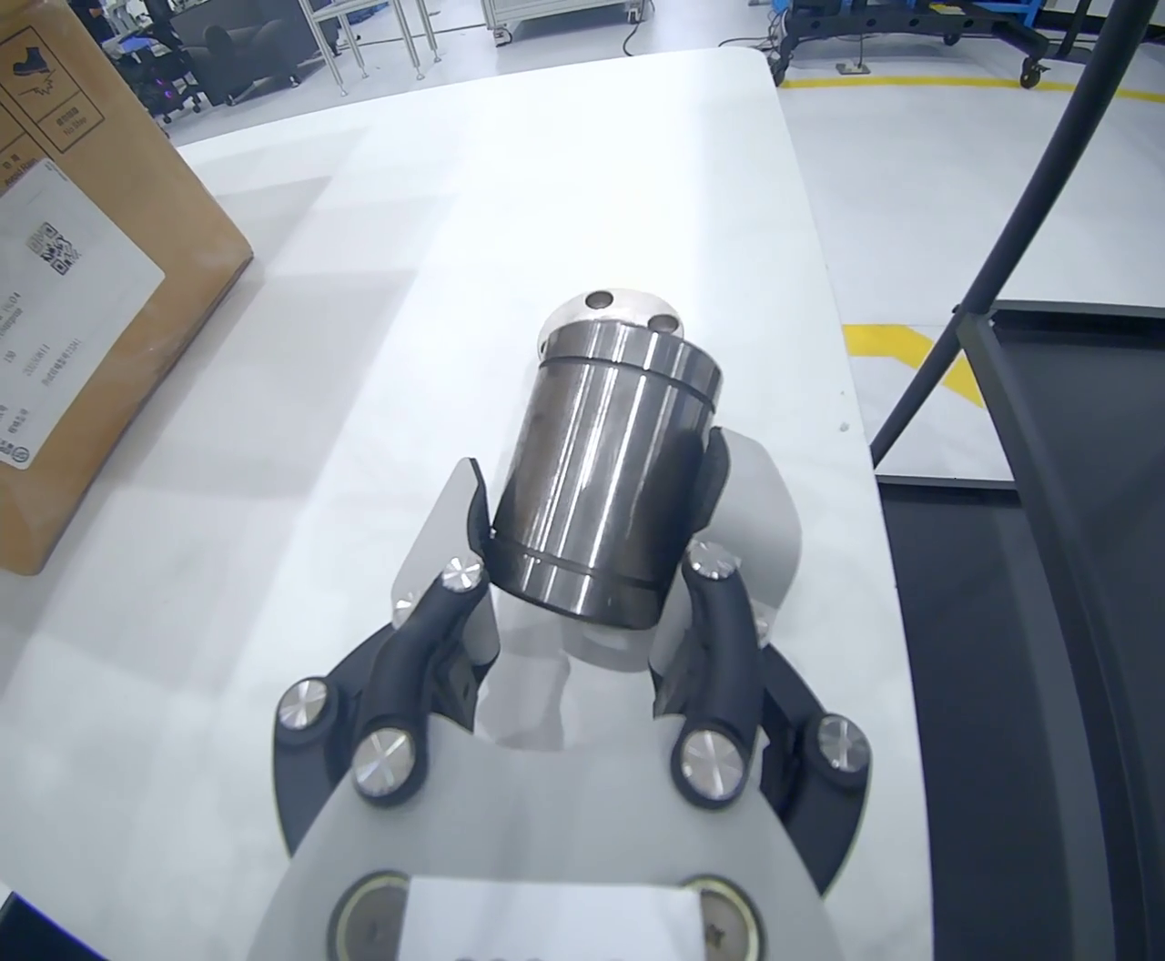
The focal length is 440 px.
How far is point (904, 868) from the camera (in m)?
0.098
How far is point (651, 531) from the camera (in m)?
0.105
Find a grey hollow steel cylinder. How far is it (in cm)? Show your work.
Location: (592, 519)
Edge pixels: (566, 615), (651, 329)
Apparent size = √((651 − 566)² + (615 − 329)²) = 298 px
Actual size ≈ 7.2 cm
Depth = focal length × actual size / apparent size = 440 × 7.2 / 298 = 10.6 cm
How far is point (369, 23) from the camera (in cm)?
353.5
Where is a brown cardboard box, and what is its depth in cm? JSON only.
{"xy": [111, 281], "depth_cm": 21.1}
